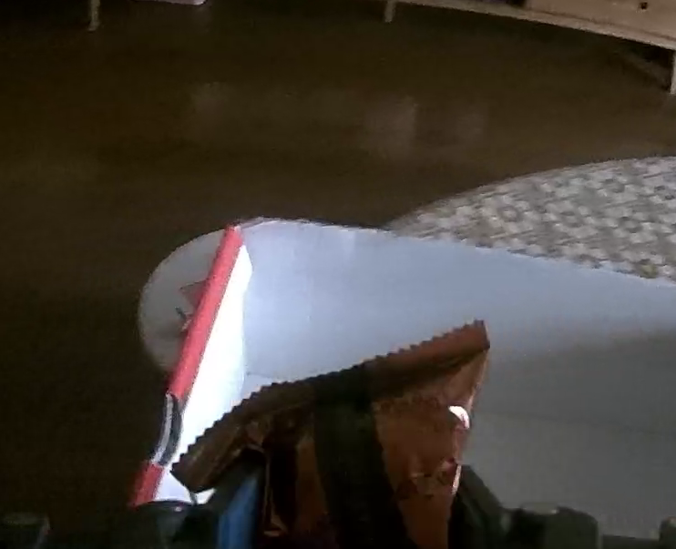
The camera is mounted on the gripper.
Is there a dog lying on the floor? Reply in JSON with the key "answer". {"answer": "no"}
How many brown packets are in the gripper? There is one brown packet in the gripper.
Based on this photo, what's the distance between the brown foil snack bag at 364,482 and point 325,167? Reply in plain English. In the real scene, the brown foil snack bag at 364,482 and point 325,167 are separated by 1.19 meters, point to point.
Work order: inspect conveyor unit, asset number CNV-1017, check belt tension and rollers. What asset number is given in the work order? CNV-1017
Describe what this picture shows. A gripper holds a shiny brown packet with a dark stripe over an open container with a white interior, with a dark floor and a patterned rug behind it.
